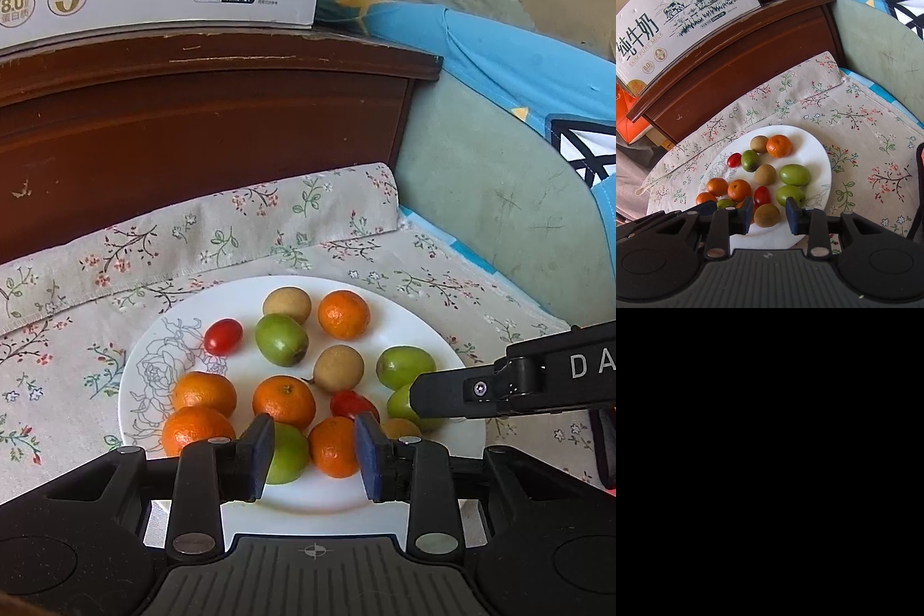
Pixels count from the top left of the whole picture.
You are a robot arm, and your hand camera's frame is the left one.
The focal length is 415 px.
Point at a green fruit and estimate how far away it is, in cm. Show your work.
Position in the image: (288, 455)
Edges: (285, 484), (294, 427)
Size in the image = √((294 - 285)² + (484 - 427)²) = 58 px
Actual size ≈ 2.6 cm
Distance = focal length · actual size / size in the image = 415 · 2.6 / 58 = 18.6 cm
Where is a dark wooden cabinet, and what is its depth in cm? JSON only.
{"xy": [171, 139], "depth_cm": 27.6}
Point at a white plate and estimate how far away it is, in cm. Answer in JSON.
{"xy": [404, 321], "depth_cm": 27.9}
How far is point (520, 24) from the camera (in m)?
0.700
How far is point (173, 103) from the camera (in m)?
0.257
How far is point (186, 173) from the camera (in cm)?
30.1
